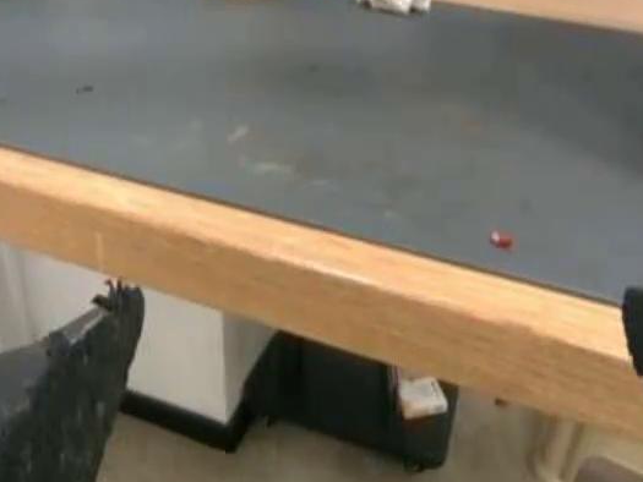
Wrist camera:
Does the gap between the lens and the spot at pixel column 466, row 312 exceed 10 inches?

No

So how far away from us is the dark grey mat at pixel column 268, row 98 in this picture, in inches?

Roughly 13.2 inches

Please tell me the depth of the spot at pixel column 557, row 366 as seen from the camera. (in inches)

Roughly 7.3 inches

How much is the distance from the spot at pixel column 285, row 93 to the dark grey mat at pixel column 268, row 98, in inches?

Roughly 0.5 inches

Could you check which is nearer to the camera, the spot at pixel column 397, row 78 or the spot at pixel column 436, row 126?

The spot at pixel column 436, row 126

How far is the spot at pixel column 285, row 93 from me, looking through this camera, in inches?

Roughly 13.6 inches

Does the spot at pixel column 464, row 360 sit beyond the 6 inches mark from the camera?

Yes

Where along the depth axis is the spot at pixel column 635, row 96, counting from the camera, in inches?

Roughly 14.7 inches

